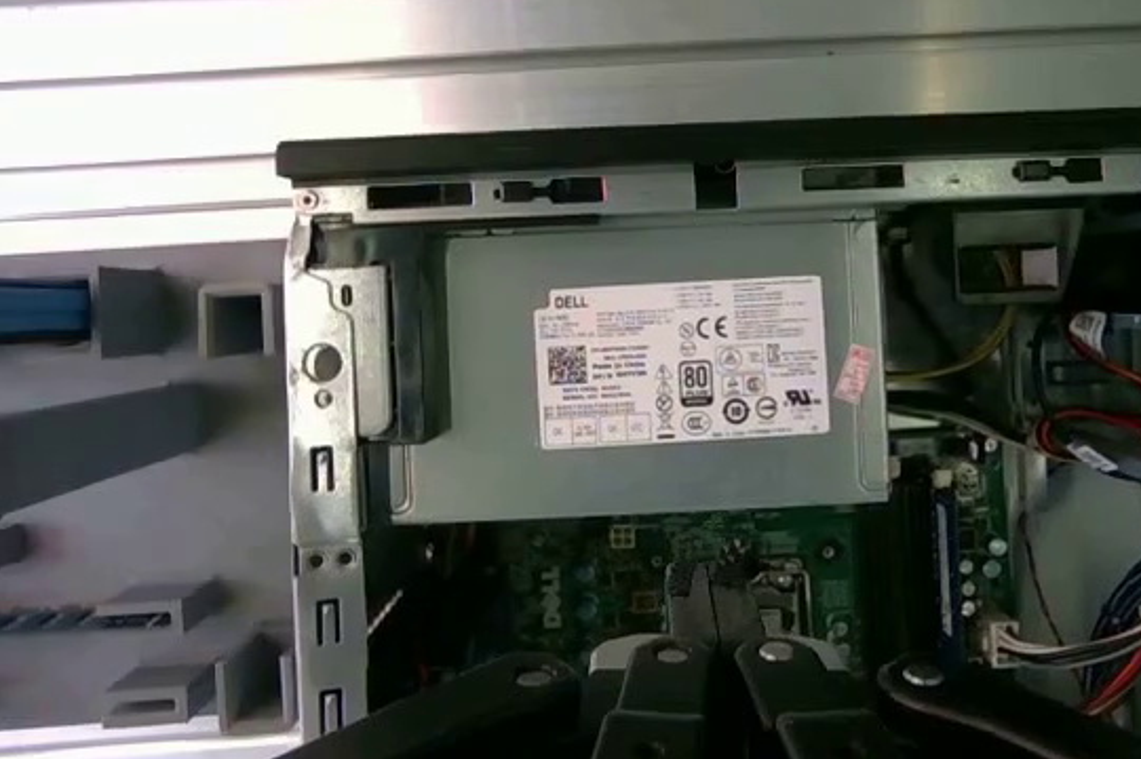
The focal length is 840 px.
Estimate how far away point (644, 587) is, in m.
0.358
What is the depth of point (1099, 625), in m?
0.324
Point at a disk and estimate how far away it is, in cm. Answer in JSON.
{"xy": [36, 310], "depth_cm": 30.5}
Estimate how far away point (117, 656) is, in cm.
36.3
